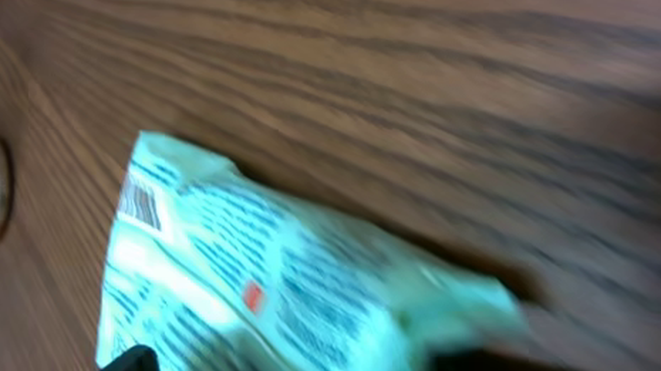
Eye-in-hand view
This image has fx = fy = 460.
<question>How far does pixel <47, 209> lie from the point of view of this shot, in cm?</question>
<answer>21.8</answer>
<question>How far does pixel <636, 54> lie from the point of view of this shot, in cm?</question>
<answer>8.5</answer>
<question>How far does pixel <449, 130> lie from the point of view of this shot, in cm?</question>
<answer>10.3</answer>
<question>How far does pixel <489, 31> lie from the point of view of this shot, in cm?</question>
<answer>10.0</answer>
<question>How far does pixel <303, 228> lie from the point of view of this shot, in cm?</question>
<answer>10.0</answer>
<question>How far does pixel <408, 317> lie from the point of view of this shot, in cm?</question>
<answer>8.6</answer>
